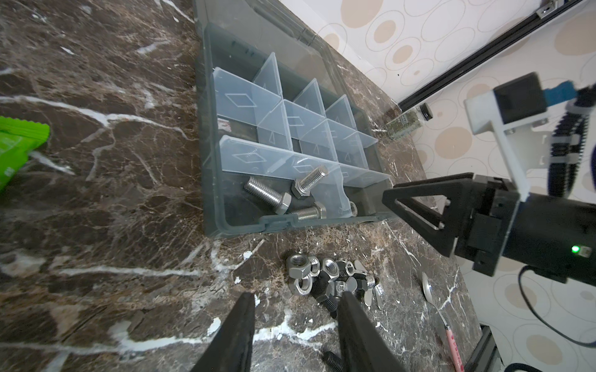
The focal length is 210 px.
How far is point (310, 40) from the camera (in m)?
0.457
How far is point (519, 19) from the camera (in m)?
0.595
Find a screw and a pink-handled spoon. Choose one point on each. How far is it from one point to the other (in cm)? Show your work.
Screw: at (278, 200), depth ≈ 22.4 cm
Pink-handled spoon: at (454, 349), depth ≈ 38.5 cm
Difference in the image plane ≈ 41.1 cm
Depth difference = 38.5 - 22.4 = 16.1 cm
Straight-line distance = sqrt(difference in the image plane^2 + depth difference^2) = sqrt(41.1^2 + 16.1^2) = 44.1 cm
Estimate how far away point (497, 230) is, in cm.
15.9
